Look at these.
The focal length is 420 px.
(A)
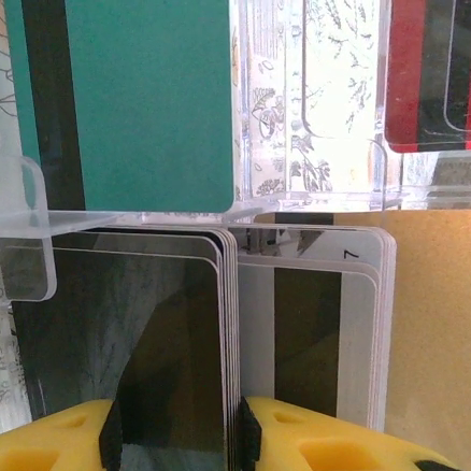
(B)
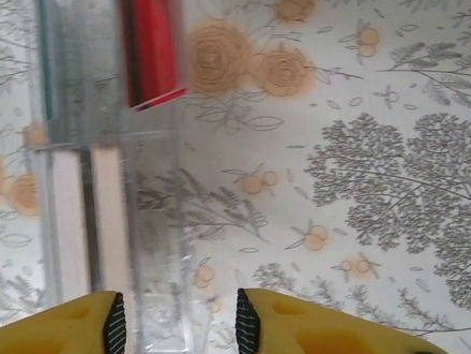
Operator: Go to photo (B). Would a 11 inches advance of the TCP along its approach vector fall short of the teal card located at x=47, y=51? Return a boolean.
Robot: false
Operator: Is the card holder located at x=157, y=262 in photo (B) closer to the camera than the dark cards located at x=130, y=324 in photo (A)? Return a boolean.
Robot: false
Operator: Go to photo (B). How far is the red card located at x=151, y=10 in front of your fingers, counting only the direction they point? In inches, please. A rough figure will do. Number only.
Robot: 4
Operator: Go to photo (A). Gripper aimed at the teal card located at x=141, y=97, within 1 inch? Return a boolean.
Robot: false
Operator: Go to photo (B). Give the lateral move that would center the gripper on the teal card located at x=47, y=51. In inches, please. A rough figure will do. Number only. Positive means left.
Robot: +3
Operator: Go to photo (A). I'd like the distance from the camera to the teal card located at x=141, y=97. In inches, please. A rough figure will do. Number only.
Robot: 3
